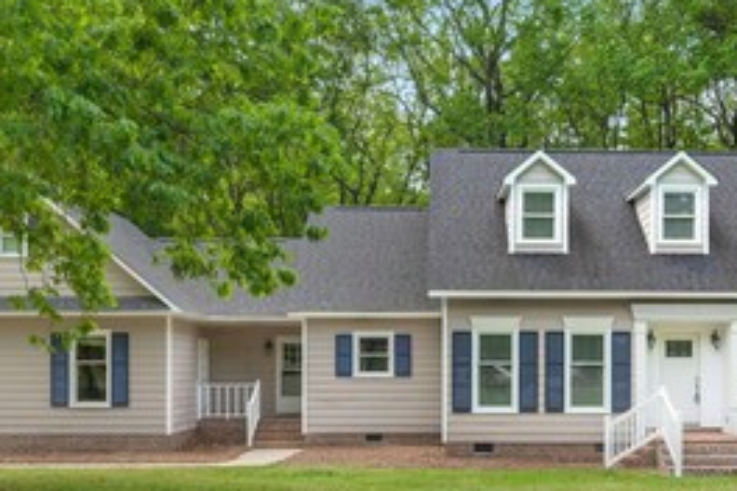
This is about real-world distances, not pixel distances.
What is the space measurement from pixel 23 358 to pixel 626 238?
12.3 meters

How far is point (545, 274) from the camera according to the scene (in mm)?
15838

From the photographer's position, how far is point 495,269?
16.0m

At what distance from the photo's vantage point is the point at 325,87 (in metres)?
29.0

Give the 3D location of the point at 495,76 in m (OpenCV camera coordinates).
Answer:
(4.21, -5.42, 28.24)

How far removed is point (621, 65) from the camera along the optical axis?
25552mm

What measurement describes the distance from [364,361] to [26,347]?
680cm

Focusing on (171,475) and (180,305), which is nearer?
(171,475)

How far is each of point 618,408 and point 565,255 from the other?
10.2 feet

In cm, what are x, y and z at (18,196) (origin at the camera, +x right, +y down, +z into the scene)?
(-344, -44, 869)

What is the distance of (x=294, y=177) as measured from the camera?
8922 millimetres

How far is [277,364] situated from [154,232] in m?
11.3

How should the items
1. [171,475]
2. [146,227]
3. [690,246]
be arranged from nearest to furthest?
[146,227]
[171,475]
[690,246]

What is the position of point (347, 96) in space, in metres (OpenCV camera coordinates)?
(-0.66, -5.05, 30.15)

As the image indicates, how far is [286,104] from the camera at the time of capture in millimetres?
8785

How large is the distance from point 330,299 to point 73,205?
8.61 meters

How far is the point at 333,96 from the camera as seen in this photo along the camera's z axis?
29348 mm

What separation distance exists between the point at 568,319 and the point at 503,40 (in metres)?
14.9

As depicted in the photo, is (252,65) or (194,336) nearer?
(252,65)

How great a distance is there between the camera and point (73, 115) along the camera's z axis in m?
7.42

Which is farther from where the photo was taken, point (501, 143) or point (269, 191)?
point (501, 143)

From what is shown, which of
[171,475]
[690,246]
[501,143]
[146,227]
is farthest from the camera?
[501,143]

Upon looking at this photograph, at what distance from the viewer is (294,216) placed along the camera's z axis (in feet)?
30.3
